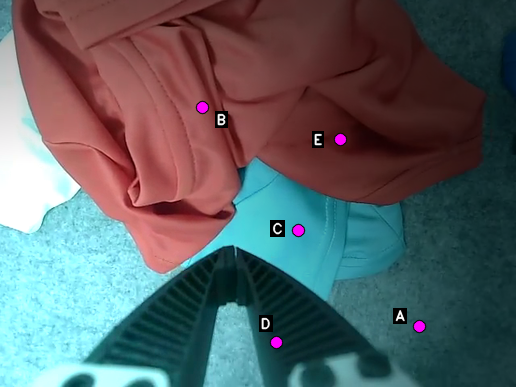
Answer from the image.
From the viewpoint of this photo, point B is 15.5 cm away.
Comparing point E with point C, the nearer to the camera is point E.
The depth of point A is 25.3 cm.
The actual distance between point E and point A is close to 15.4 cm.
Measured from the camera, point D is 8.6 cm away.
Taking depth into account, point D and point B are 10.3 cm apart.
